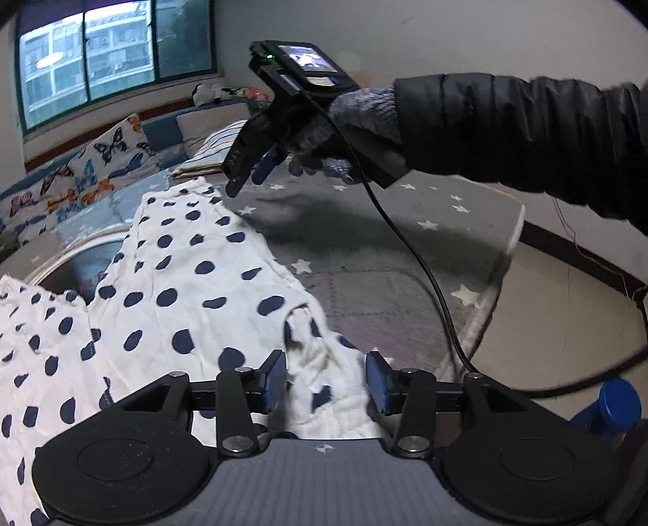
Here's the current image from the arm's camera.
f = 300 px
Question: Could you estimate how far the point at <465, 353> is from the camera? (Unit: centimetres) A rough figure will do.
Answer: 19 centimetres.

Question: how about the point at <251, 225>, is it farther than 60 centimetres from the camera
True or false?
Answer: False.

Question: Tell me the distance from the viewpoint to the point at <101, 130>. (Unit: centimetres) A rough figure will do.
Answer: 159 centimetres.

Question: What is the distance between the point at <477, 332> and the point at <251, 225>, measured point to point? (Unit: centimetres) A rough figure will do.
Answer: 27 centimetres.

